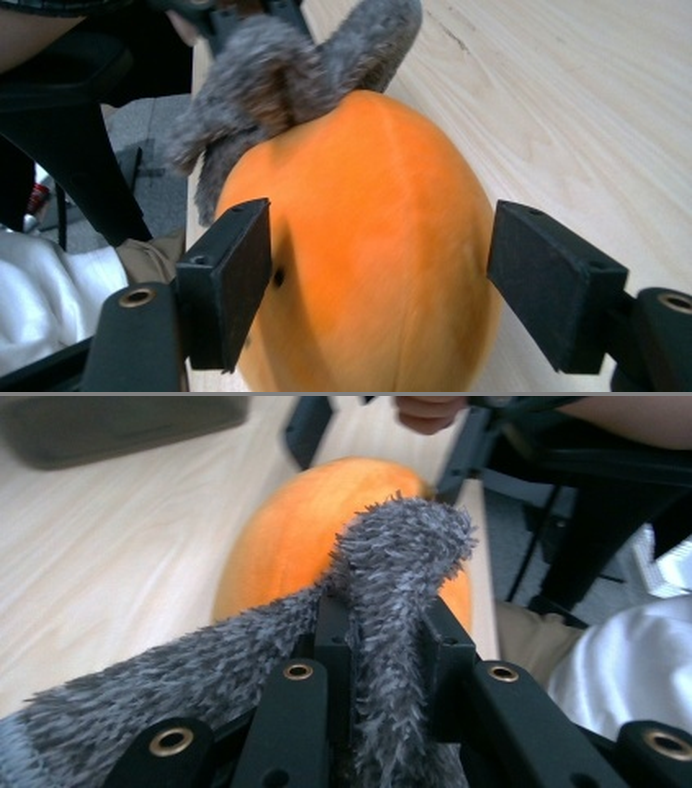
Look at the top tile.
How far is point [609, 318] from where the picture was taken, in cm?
6.5 cm
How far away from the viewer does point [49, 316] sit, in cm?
24.7 cm
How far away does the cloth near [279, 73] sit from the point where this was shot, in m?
0.121 m
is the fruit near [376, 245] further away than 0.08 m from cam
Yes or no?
Yes
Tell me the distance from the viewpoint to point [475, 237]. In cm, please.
10.4 cm
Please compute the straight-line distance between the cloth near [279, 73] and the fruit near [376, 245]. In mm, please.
66 mm
